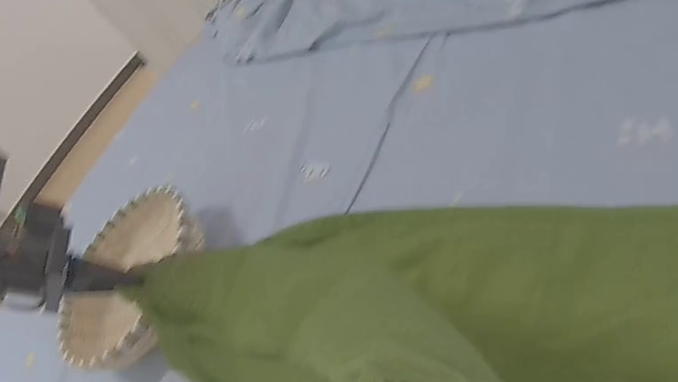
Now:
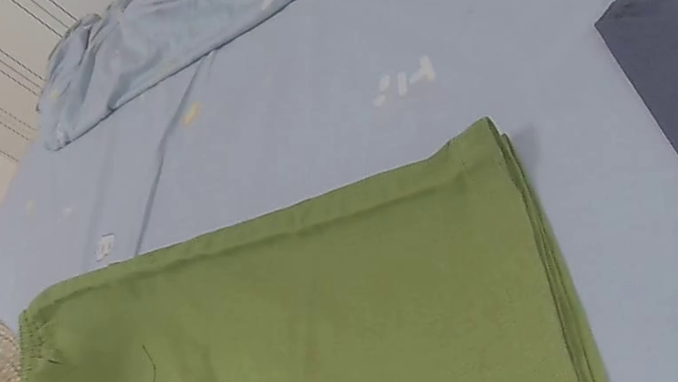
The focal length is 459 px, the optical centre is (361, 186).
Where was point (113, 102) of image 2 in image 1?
[320, 41]
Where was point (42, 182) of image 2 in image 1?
[213, 87]
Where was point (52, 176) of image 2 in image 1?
[230, 86]
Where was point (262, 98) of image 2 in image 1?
[505, 96]
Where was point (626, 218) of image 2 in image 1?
out of view
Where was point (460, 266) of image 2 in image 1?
[676, 275]
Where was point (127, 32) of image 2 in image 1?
out of view
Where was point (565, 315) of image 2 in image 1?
out of view
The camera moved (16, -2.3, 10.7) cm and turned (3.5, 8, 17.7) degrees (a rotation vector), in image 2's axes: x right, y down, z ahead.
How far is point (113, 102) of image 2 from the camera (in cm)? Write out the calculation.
In image 1: (320, 41)
Lens distortion: too large to triangulate
Depth by eye ~ 72.6 cm
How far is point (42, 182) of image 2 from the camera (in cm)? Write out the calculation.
In image 1: (213, 87)
Lens distortion: too large to triangulate
Depth by eye ~ 85.9 cm
